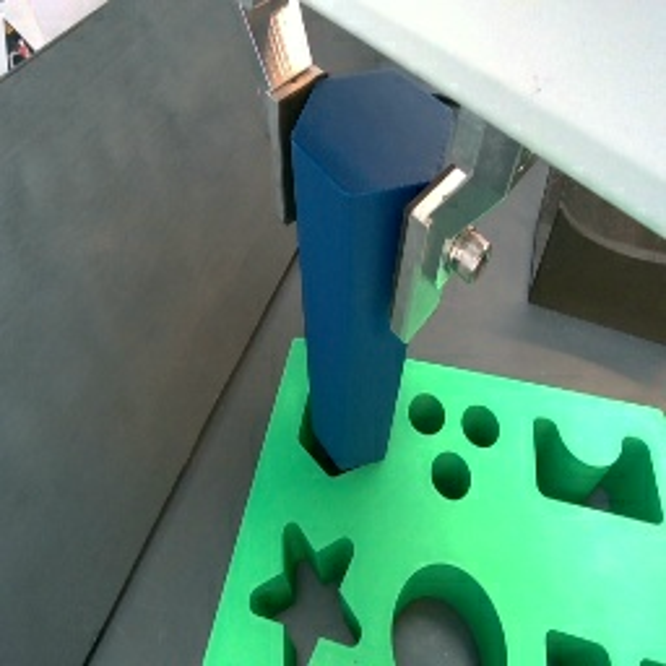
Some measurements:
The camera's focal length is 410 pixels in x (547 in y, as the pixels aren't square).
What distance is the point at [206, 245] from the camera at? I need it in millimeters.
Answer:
327
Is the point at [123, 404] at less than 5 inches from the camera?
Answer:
Nope
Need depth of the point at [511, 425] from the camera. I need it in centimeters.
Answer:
23.9
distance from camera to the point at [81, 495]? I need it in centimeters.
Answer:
24.6
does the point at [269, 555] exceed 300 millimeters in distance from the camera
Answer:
Nope
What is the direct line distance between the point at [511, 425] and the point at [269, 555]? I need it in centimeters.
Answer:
14.9
